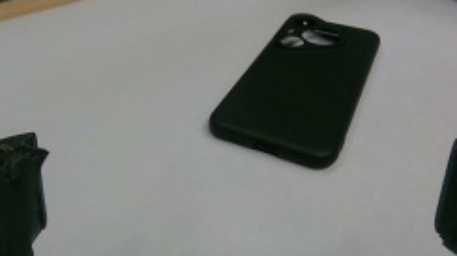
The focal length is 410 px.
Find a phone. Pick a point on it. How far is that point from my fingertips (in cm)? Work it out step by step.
Where the fingertips would meet: pixel (236, 163), depth: about 11.4 cm
Phone: pixel (283, 113), depth: about 24.5 cm
Forward = object depth - fingertip depth = 24.5 - 11.4 = 13.1 cm
Right of the fingertips: about 3.9 cm
Down from the fingertips: about -2.2 cm
Distance = sqrt(forward^2 + right^2 + down^2) = sqrt(13.1^2 + 3.9^2 + (-2.2)^2) = 13.8 cm
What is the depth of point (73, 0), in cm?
44.5
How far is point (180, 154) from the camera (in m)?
0.233
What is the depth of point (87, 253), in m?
0.185
